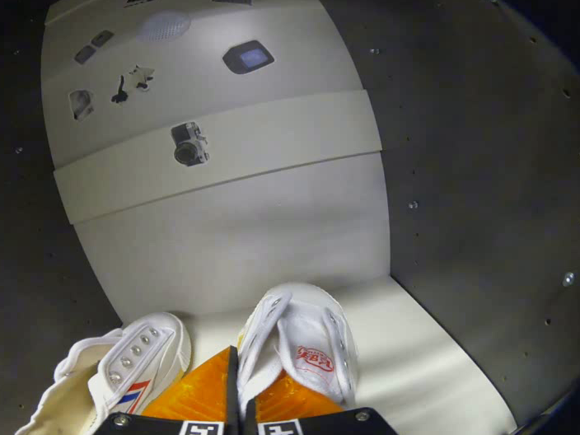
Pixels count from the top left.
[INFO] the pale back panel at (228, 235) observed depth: 9.7 inches.
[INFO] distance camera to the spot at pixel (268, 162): 9.3 inches.
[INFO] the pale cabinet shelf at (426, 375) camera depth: 5.7 inches.
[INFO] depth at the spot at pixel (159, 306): 10.2 inches.
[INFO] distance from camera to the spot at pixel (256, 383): 3.7 inches.
